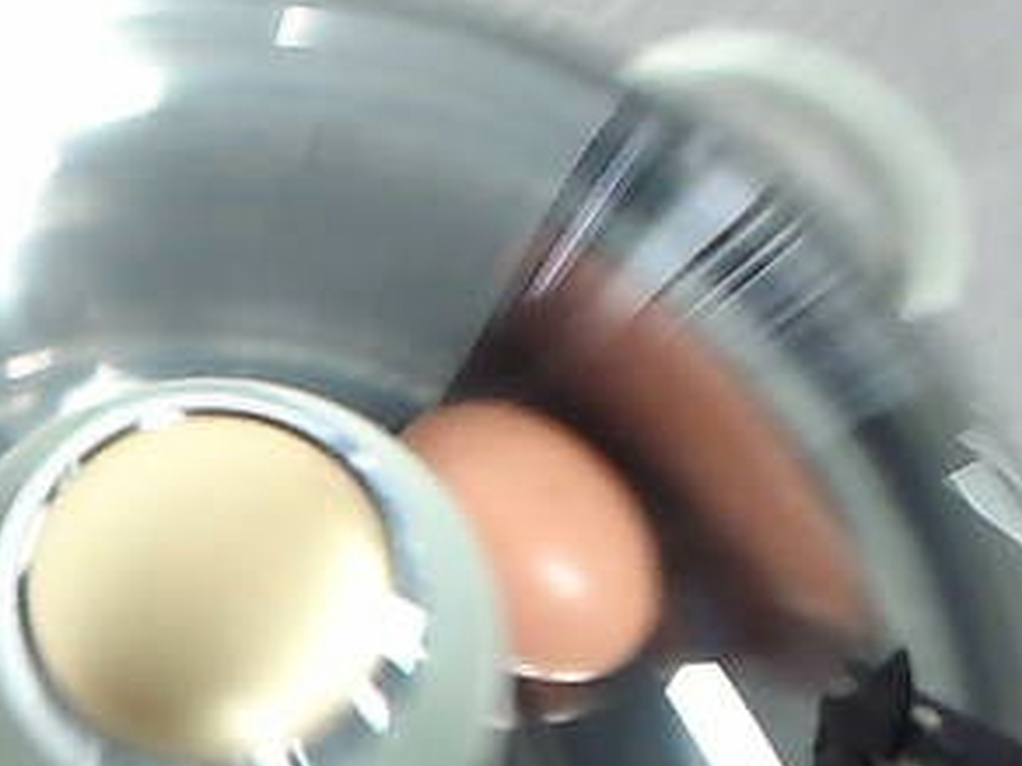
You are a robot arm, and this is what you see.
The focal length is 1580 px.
> I'd like to know the width of the item located at 208,606. I need it in cm. Digits only.
4.0
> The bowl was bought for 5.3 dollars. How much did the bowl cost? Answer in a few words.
5.3 dollars
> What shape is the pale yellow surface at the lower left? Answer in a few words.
Round, like a disc
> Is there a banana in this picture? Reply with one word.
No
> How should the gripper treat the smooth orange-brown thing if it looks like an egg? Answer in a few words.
Gently, with a light grip
